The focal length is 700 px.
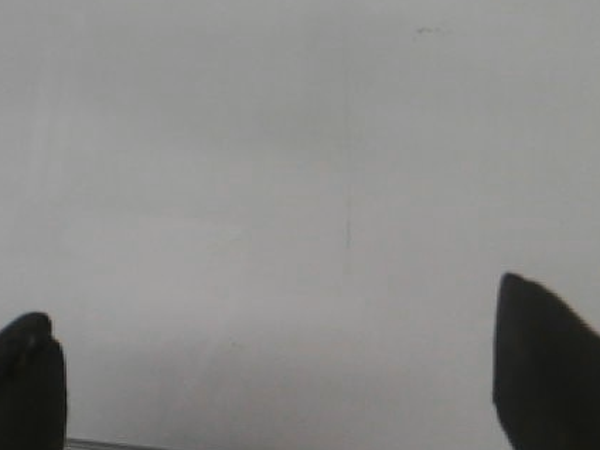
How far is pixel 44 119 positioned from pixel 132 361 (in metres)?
0.135

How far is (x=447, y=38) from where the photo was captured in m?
0.272

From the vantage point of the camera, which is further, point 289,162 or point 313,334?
point 313,334

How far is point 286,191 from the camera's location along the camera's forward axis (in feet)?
1.009

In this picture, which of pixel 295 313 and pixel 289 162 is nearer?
pixel 289 162

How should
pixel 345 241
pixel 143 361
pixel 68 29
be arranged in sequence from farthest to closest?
1. pixel 143 361
2. pixel 345 241
3. pixel 68 29

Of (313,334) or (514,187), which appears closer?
(514,187)

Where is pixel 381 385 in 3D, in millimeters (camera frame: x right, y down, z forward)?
(40, 79, 358)

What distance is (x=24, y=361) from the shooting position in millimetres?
99

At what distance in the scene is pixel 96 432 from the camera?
39.1cm

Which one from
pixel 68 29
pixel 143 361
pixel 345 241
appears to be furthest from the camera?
pixel 143 361

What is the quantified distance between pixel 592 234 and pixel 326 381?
144 millimetres

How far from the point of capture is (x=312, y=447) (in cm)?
38.5

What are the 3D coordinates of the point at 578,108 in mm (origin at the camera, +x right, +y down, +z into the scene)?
(111, -47, 283)

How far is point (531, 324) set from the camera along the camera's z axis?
10.5cm

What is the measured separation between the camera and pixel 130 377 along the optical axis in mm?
368

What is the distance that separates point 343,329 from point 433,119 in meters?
0.113

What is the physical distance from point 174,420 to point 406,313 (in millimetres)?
142

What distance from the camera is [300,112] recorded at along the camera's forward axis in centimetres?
28.9

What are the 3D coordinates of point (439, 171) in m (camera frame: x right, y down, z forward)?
(0.059, -0.023, 0.299)

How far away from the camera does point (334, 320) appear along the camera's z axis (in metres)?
0.340

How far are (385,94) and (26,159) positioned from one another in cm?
16.1

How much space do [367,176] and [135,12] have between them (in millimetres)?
119
